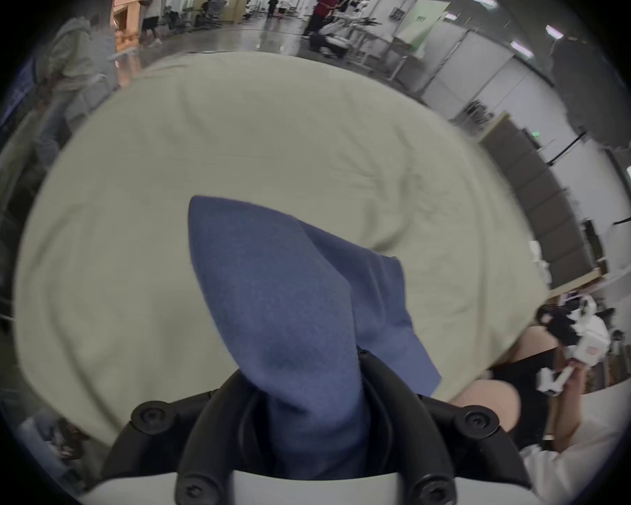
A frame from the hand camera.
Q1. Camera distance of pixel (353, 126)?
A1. 38.4 cm

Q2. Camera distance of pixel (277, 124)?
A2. 30.9 cm

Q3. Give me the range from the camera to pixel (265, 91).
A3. 35.8 cm

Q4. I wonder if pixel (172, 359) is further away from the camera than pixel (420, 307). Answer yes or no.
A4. no

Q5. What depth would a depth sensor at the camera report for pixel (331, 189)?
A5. 27.7 cm

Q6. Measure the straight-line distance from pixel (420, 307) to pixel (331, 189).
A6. 21.1 cm

